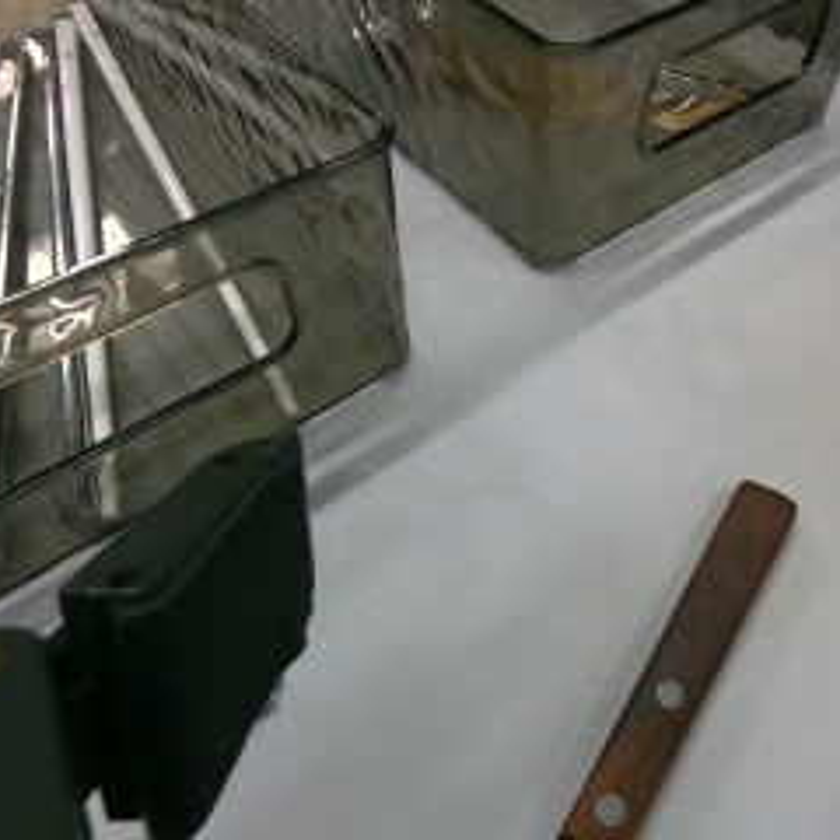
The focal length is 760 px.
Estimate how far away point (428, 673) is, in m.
0.173
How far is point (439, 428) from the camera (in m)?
0.213
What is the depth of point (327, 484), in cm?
20.1
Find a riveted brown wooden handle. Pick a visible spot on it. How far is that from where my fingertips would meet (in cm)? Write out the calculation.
Where the fingertips would meet: at (599, 471), depth ≈ 11.4 cm
Riveted brown wooden handle: at (687, 656), depth ≈ 16.8 cm
Forward = object depth − fingertip depth = 16.8 − 11.4 = 5.4 cm
Right of the fingertips ≈ 2.4 cm
Down from the fingertips ≈ 4.5 cm
Distance = √(forward² + right² + down²) = √(5.4² + 2.4² + 4.5²) = 7.4 cm
